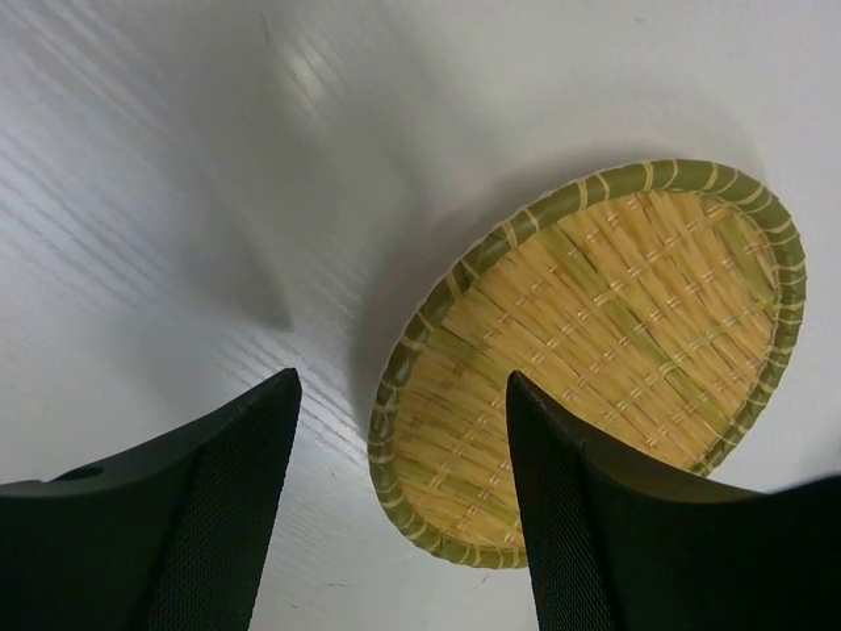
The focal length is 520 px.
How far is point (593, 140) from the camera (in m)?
0.161
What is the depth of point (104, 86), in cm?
11.7
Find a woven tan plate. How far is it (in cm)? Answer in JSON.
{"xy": [644, 289], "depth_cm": 18.4}
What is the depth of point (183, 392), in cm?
16.0
